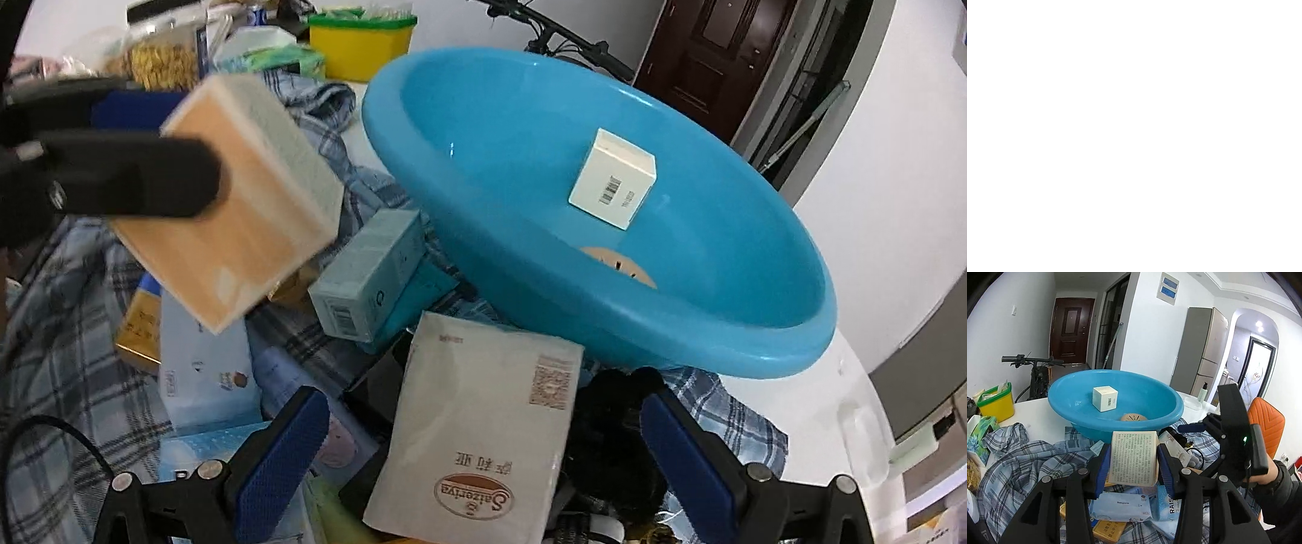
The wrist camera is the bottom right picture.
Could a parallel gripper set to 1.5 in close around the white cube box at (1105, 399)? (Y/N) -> N
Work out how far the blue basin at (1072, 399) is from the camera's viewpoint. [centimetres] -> About 34.7 cm from the camera.
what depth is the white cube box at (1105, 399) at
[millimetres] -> 365 mm or so.
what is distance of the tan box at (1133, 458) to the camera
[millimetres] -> 107 mm.
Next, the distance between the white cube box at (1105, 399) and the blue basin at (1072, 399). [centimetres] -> Approximately 10.2 cm.
